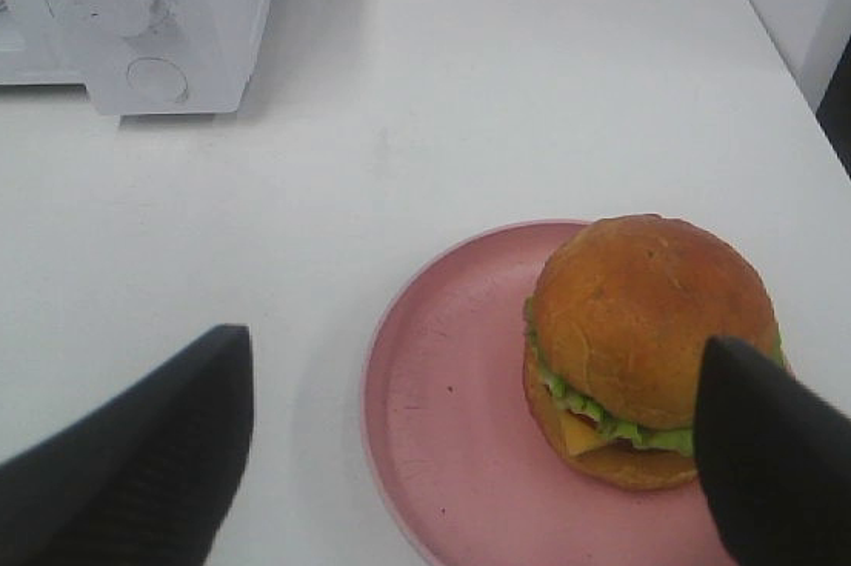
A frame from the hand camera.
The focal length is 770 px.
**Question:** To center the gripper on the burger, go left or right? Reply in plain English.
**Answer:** Hmm, right.

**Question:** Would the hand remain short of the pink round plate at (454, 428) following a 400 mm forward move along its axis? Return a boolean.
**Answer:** false

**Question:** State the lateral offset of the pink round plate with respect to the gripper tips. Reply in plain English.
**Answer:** Maybe 10 mm left.

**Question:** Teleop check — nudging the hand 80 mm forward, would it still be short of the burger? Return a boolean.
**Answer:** true

